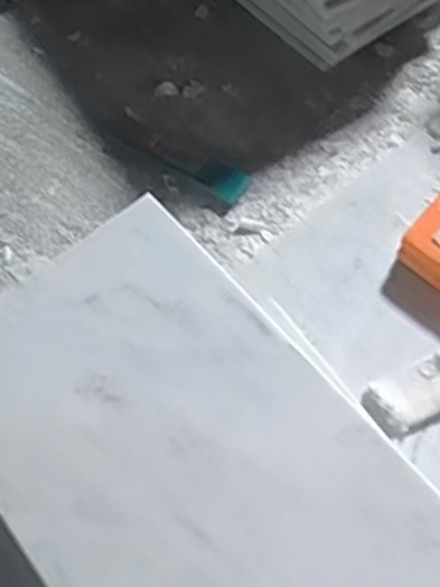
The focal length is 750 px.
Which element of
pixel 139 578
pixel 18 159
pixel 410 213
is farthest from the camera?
pixel 18 159

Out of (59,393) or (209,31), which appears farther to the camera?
(209,31)

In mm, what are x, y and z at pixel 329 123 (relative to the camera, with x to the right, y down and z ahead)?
(86, -132, 569)

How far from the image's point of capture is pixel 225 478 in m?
0.343

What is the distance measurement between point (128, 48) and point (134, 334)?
1.105 ft

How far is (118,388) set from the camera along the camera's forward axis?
367mm

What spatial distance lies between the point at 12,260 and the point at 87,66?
0.624 feet

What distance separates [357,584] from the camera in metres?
0.325

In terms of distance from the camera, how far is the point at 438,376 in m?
0.456

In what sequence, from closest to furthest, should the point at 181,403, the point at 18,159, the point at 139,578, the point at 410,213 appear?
the point at 139,578 < the point at 181,403 < the point at 410,213 < the point at 18,159

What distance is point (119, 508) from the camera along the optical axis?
34.0cm

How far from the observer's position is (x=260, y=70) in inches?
23.63

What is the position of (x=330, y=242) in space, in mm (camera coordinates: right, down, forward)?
(77, -35, 513)

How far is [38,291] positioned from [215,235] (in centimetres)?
16.7

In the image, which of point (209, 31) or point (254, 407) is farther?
point (209, 31)

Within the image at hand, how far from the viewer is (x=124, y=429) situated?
0.357 metres

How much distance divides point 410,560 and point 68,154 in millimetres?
381

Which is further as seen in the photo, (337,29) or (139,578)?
(337,29)

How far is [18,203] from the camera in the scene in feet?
1.807

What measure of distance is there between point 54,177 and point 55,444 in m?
0.262

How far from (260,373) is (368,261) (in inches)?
6.72

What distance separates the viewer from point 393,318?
1.569ft

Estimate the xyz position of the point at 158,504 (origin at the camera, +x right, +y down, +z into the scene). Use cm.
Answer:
(-2.7, 9.1, 34.0)
